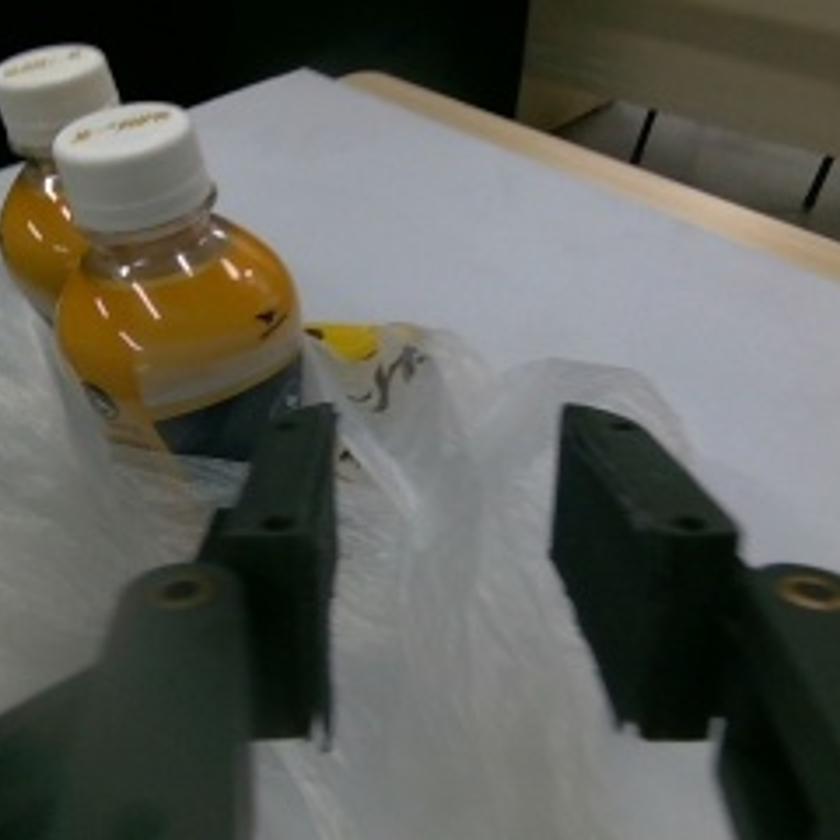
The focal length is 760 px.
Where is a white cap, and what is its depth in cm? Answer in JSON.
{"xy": [54, 85], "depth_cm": 18.8}
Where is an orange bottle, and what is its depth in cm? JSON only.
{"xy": [176, 306], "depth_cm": 16.2}
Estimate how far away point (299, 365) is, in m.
0.189
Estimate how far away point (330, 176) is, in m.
0.496
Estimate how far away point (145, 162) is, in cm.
14.6
